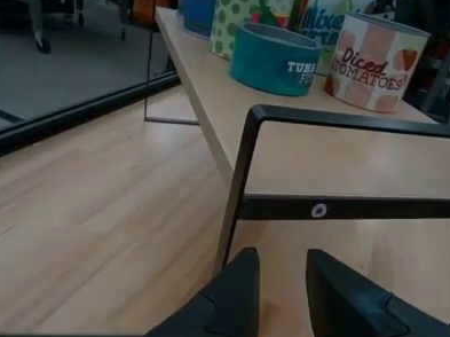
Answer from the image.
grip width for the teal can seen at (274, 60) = 6 centimetres
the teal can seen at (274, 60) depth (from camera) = 24 centimetres
